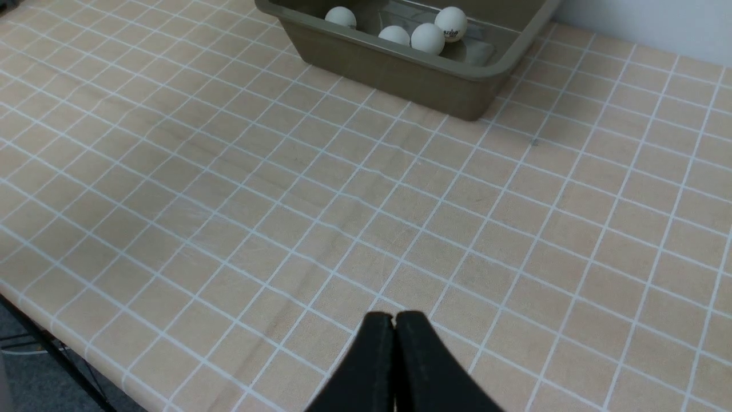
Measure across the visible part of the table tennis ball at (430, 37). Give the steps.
Actual span ≈ 3.9 cm
Opposite edges: (412, 32), (444, 42)
Span in pixels = √((444 - 412)² + (42 - 32)²) = 34 px
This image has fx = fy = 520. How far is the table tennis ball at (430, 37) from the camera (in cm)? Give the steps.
Depth = focal length × actual span / span in pixels = 520 × 3.9 / 34 = 59.6 cm
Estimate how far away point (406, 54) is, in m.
0.501
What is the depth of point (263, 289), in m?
0.461
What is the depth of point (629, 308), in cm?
42.3
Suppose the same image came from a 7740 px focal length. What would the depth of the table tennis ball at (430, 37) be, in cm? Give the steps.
Depth = focal length × actual span / span in pixels = 7740 × 3.9 / 34 = 887.8 cm
